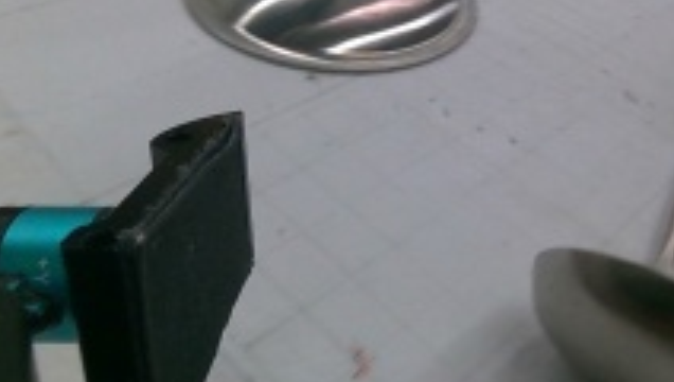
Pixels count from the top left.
Tell me how much more distant the spot at (453,30) is than the spot at (96,374). Roughly is fine. Answer: ~26 centimetres
Need depth of the spot at (468,7) from the camera. Roughly is fine. Answer: ~35 centimetres
Looking at this photo, what's the depth of the spot at (284,116)? Roughly is fine. Answer: ~28 centimetres
